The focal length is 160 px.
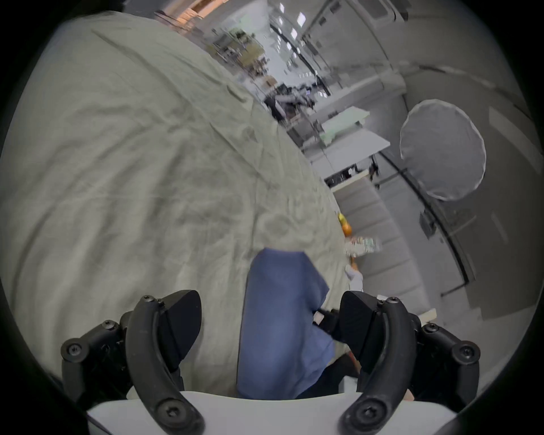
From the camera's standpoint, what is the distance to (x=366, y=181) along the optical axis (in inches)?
45.99

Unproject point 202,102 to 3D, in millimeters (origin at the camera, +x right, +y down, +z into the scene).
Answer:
(-150, -249, 266)

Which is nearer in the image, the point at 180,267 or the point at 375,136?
the point at 180,267

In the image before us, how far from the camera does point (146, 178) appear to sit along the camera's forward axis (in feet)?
0.407

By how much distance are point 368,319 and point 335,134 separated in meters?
4.570

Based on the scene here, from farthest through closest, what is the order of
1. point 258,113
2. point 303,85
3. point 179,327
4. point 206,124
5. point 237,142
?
1. point 303,85
2. point 258,113
3. point 237,142
4. point 206,124
5. point 179,327

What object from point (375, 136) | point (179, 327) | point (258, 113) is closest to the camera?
point (179, 327)

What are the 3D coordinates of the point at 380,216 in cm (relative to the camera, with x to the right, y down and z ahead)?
(73.5, -0.9, 94.3)

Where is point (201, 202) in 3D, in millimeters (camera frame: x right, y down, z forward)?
(-81, -18, 175)

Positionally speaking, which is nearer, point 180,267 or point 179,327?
point 179,327

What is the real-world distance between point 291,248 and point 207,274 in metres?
0.194

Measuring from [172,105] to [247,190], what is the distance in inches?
7.82

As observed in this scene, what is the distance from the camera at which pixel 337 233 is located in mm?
773

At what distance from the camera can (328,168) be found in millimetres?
3029

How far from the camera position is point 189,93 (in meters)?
0.239

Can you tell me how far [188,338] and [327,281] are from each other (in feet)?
1.319

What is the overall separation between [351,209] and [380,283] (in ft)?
1.951

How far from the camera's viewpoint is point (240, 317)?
0.146 m

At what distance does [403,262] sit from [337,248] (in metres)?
0.491

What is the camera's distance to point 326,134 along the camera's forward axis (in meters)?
3.502

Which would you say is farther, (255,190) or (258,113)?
(258,113)

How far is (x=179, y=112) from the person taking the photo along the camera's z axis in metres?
0.196

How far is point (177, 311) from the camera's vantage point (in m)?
0.066
